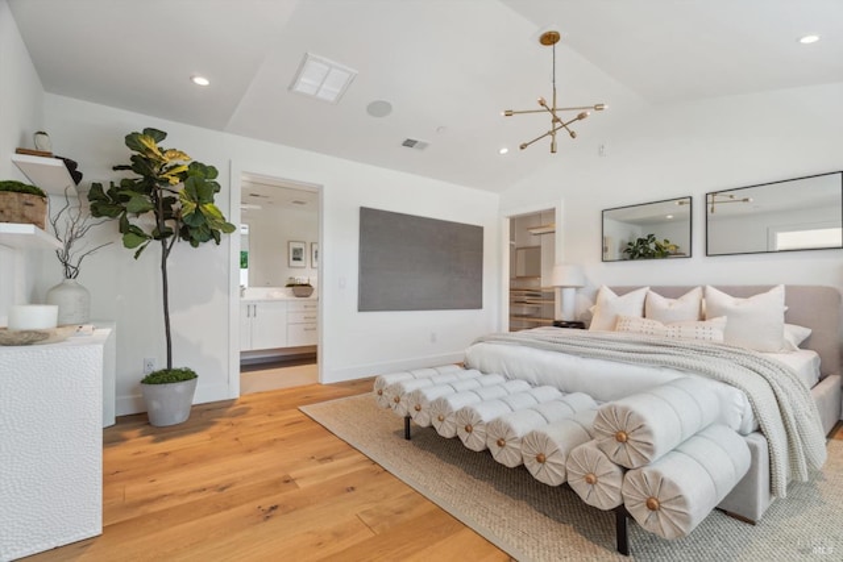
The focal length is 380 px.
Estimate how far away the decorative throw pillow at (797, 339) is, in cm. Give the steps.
Edge pixels: (783, 332), (811, 332)
Real size ≈ 21.5 cm
Size in pixels = 811 - 783 = 28 px
Depth = focal length · real size / size in pixels = 380 · 21.5 / 28 = 291.8 cm
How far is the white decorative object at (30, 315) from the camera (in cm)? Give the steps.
Edge pixels: (8, 317), (58, 317)
Real size ≈ 20.7 cm
Size in pixels = 58 - 8 = 50 px
Depth = focal length · real size / size in pixels = 380 · 20.7 / 50 = 157.3 cm
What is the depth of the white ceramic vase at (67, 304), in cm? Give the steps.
Edge pixels: (68, 279), (68, 325)
Real size ≈ 31.2 cm
Size in pixels = 325 - 279 = 46 px
Depth = focal length · real size / size in pixels = 380 · 31.2 / 46 = 257.7 cm
